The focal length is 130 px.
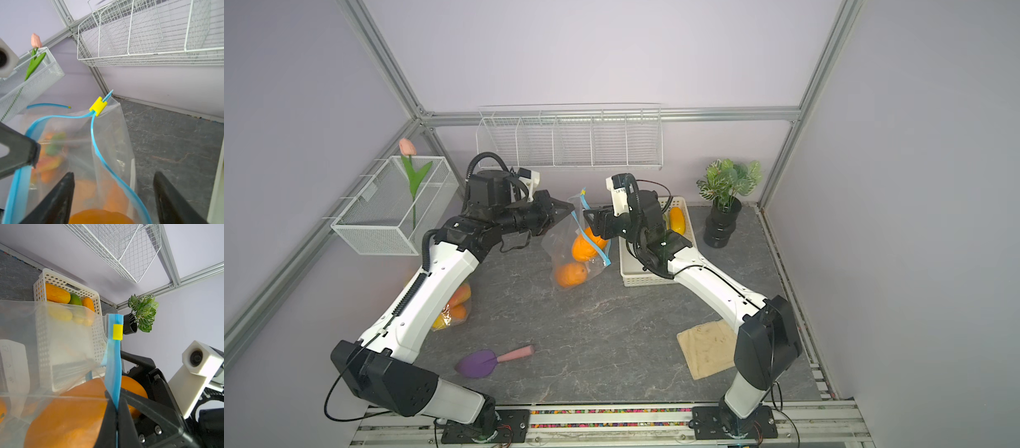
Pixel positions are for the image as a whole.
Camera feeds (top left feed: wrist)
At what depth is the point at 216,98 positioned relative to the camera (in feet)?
1.25

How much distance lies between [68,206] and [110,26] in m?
0.50

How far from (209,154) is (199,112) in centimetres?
15.3

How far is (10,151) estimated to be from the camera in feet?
0.28

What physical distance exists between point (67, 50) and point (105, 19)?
0.25 meters

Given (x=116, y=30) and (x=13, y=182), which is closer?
(x=13, y=182)

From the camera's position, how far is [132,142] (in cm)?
48.5

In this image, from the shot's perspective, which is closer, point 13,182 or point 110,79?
point 13,182

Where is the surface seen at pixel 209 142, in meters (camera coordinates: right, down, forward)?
(0.289, 0.083, 0.374)

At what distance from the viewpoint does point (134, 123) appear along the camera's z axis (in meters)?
0.54

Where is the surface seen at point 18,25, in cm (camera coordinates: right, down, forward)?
(-34.9, -29.9, 46.1)

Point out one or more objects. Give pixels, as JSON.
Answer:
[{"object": "yellow slider", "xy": [98, 106]}]

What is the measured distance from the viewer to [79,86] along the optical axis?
0.67 meters

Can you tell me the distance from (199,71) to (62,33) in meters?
0.55

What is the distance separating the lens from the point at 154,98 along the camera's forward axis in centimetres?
55.5

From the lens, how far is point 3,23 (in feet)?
1.42

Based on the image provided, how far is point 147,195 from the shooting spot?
1.162ft
